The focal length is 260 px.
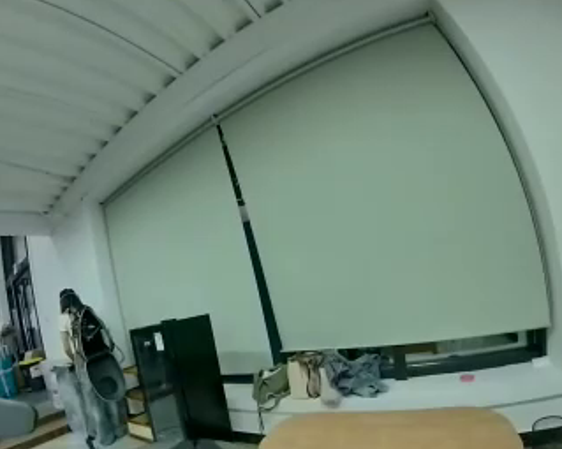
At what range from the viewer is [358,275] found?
1659mm

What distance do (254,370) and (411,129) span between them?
1.888 metres

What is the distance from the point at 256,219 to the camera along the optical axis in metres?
1.984

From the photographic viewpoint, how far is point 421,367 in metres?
1.498

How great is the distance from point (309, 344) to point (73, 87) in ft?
8.342

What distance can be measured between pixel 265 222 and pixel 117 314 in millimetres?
1901

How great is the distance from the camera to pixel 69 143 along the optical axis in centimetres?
209.3

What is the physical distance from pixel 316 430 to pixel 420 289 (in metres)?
0.981

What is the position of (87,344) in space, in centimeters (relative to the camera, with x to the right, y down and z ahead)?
(-154.6, 90.4, 160.8)

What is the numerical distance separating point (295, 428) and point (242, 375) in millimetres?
1023

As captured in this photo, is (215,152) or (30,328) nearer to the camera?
(215,152)

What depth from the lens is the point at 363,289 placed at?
1.636 metres

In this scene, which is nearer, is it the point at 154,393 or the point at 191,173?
the point at 154,393

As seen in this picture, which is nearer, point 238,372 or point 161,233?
point 238,372

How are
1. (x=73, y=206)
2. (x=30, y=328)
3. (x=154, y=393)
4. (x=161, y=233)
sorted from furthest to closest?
(x=30, y=328) > (x=73, y=206) > (x=161, y=233) > (x=154, y=393)

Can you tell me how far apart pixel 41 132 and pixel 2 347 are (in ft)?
12.038

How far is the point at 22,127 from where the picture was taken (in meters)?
1.604

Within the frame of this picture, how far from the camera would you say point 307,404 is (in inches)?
54.65

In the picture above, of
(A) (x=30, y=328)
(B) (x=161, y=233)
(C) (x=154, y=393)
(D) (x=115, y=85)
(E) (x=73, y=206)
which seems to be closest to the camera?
(C) (x=154, y=393)

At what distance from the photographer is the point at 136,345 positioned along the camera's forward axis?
4.262 ft

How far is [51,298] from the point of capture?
2758 mm

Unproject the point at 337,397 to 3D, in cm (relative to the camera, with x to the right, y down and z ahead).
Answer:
(37.2, 92.6, 132.4)

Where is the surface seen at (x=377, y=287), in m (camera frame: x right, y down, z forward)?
(0.586, 0.349, 1.603)
